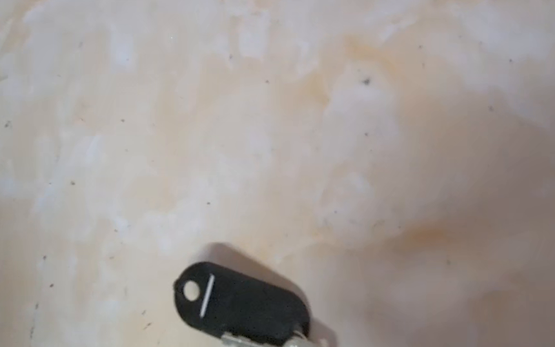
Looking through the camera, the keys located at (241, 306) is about 139 mm away.
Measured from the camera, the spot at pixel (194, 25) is 178 mm away.
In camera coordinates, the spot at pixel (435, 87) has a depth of 131 mm.
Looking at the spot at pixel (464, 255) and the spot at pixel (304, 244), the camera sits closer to the spot at pixel (464, 255).
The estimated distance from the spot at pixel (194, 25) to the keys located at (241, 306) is 104 mm.
